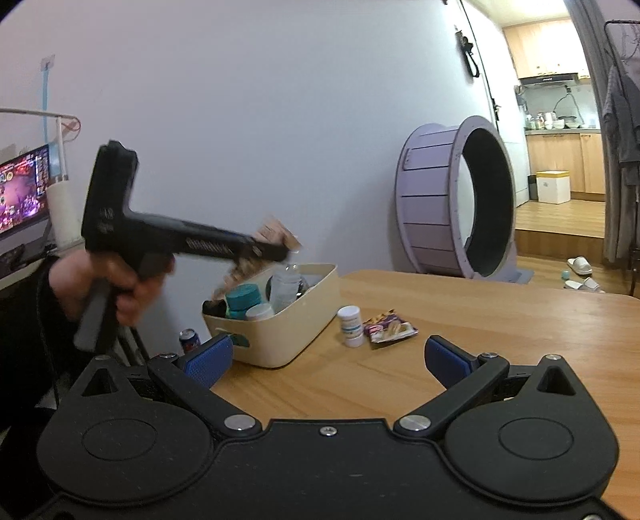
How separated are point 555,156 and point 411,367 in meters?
3.379

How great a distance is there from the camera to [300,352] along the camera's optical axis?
0.368 m

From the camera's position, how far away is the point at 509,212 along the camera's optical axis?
1.447m

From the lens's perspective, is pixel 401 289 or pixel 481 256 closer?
pixel 401 289

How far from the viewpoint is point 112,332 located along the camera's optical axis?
218mm

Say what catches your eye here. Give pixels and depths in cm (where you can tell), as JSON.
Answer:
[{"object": "soda can", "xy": [189, 340]}, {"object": "purple cat wheel", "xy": [452, 204], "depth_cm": 101.0}, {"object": "small white bottle", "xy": [351, 326], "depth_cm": 34.5}, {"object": "cream bin", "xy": [280, 336], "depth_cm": 33.0}, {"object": "monitor", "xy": [22, 188]}, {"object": "purple snack wrapper", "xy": [390, 328], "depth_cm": 35.1}]

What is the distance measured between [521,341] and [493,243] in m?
1.423

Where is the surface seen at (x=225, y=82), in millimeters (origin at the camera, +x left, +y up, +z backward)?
(343, 620, -832)

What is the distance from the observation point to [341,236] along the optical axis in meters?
1.219

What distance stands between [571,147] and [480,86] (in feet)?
4.534

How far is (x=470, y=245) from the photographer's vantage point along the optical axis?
5.187 feet

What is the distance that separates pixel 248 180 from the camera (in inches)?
37.49

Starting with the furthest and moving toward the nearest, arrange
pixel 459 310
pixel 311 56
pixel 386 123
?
pixel 386 123, pixel 311 56, pixel 459 310

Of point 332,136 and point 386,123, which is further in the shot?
point 386,123

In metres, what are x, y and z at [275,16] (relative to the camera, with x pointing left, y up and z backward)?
(0.204, 0.988, -0.864)

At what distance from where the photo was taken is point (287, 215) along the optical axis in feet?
3.483

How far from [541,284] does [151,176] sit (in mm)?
1818

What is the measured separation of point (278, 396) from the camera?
0.292 meters
